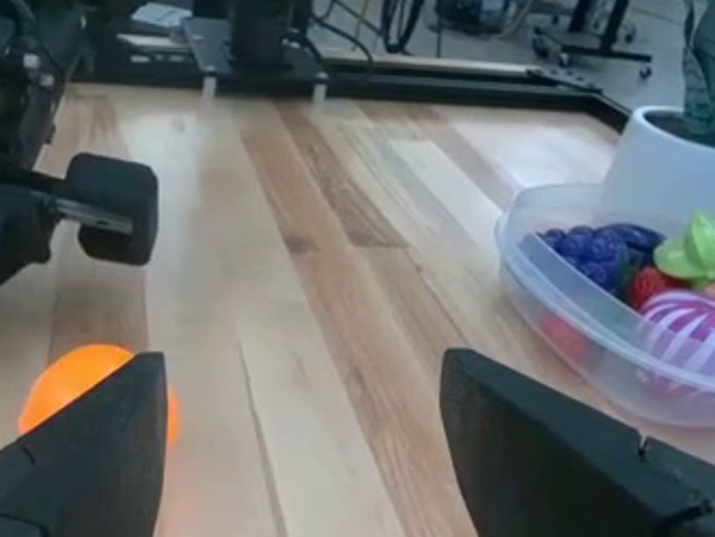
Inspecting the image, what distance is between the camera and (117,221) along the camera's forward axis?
0.996ft

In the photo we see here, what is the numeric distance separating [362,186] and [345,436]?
257mm

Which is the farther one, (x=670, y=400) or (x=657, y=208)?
(x=657, y=208)

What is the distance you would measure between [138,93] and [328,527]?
18.19 inches

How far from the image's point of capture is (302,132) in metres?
0.589

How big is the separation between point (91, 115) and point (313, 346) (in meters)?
0.320

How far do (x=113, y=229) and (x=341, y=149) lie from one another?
0.949 ft

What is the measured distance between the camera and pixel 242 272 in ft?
1.269

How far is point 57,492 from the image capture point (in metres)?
0.060

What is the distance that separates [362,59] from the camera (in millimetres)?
762

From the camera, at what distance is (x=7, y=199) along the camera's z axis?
27.4cm

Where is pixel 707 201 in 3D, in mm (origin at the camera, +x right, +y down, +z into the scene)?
(229, -45, 507)

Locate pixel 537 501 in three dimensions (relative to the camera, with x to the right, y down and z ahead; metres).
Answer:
(0.020, 0.026, 0.083)

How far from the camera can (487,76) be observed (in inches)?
31.32

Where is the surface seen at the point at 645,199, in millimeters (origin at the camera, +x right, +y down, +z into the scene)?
(195, -48, 523)

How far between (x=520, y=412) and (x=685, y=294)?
0.999 feet

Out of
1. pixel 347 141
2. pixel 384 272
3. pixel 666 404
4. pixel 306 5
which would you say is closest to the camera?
pixel 666 404

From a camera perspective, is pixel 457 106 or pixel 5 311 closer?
pixel 5 311

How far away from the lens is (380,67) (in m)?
0.754

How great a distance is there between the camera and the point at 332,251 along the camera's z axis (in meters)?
0.427

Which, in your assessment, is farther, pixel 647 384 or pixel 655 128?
pixel 655 128

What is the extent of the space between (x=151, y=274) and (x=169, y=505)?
15.3 centimetres

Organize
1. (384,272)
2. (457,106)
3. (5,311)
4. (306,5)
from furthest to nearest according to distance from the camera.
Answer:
1. (457,106)
2. (306,5)
3. (384,272)
4. (5,311)
